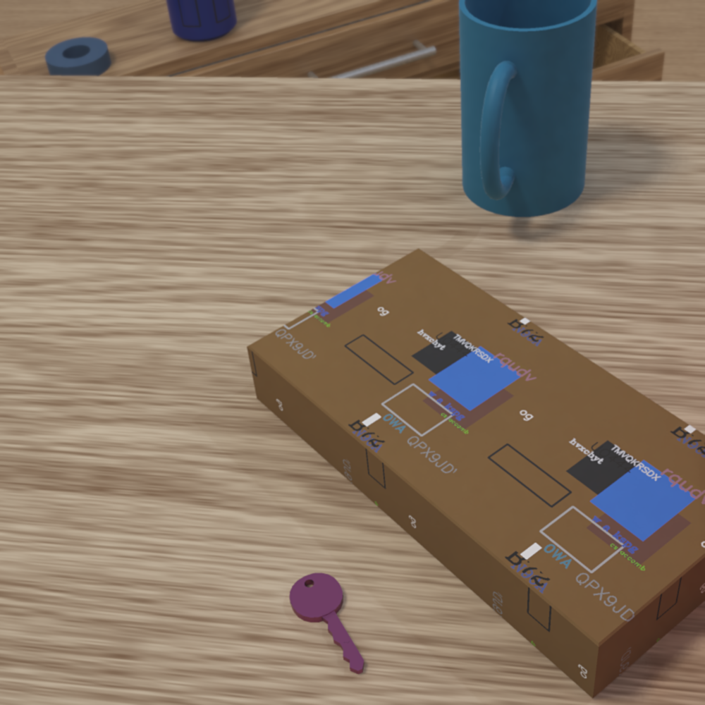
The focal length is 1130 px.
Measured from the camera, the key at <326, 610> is 0.453 meters away.
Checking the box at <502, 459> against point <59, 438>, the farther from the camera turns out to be point <59, 438>.
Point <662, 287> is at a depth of 0.588 meters.
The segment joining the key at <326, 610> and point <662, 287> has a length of 0.259 meters.
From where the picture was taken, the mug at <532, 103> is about 0.594 meters away.
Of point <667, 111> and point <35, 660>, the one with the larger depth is point <667, 111>.
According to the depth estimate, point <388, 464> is 0.465 meters from the camera.
